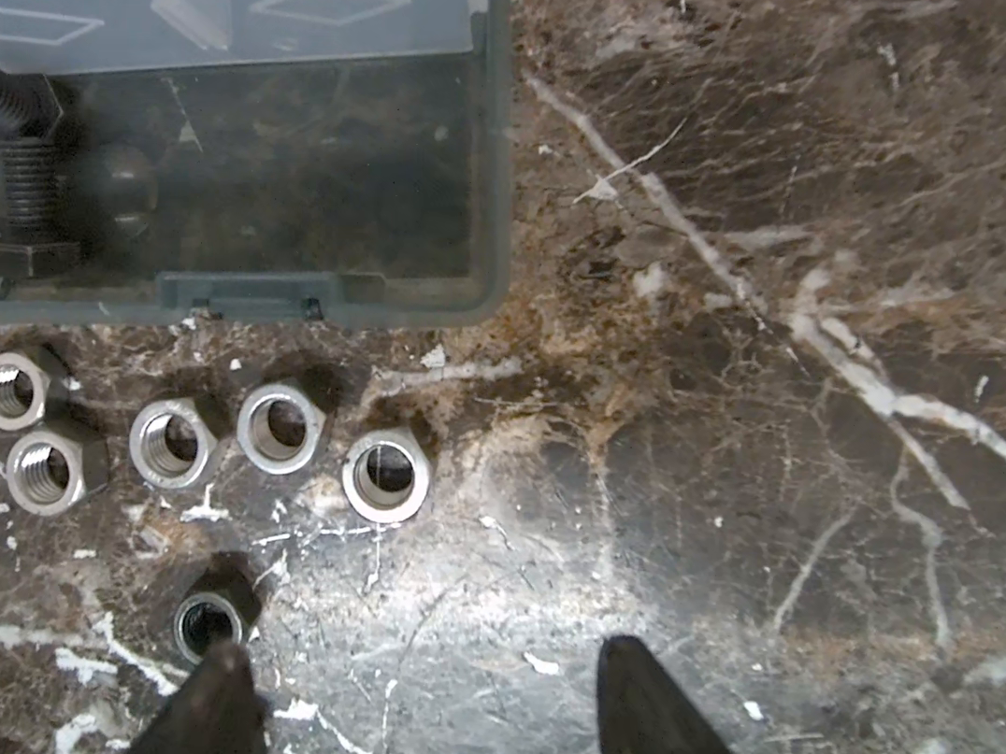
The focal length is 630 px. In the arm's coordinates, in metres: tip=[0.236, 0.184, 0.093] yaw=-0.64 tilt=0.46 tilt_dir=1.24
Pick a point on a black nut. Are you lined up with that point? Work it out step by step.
Black nut: pixel (216, 613)
Spot straight below the gripper: (465, 499)
Gap right in the image ≈ -0.074 m
Gap up in the image ≈ -0.034 m
Image right, in the arm's axes = (cos(yaw), sin(yaw)) = (cos(-0.64), sin(-0.64)) = (0.802, -0.597)
Image up, in the arm's axes = (-sin(yaw), cos(yaw)) = (0.597, 0.802)
Move = gap right × image right + gap up × image up = -0.074 × (0.802, -0.597) + (-0.034) × (0.597, 0.802) = (-0.080, 0.017) m
Goal = tip + move = (0.236, 0.184) + (-0.080, 0.017) = (0.156, 0.201) m
Distance to move = √((-0.080)² + 0.017²) = 0.082 m
Lined up (within 0.02 m)? 0.082 ≥ 0.02, so no
